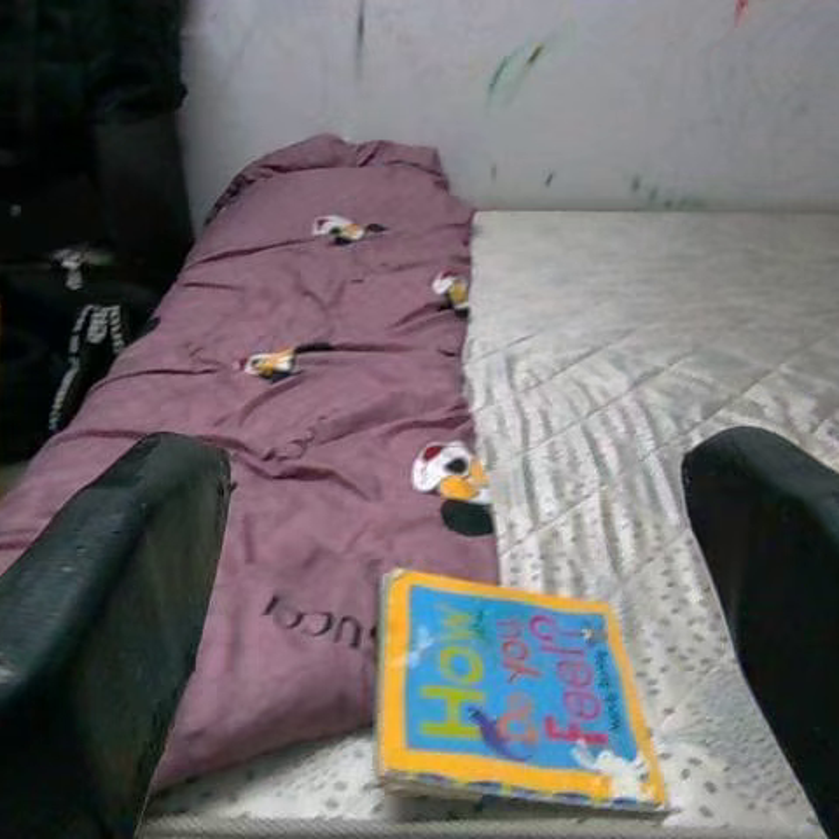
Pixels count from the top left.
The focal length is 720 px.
- width of the book (inches)? Roughly is fine. Say it as you would aloud.
- seven inches
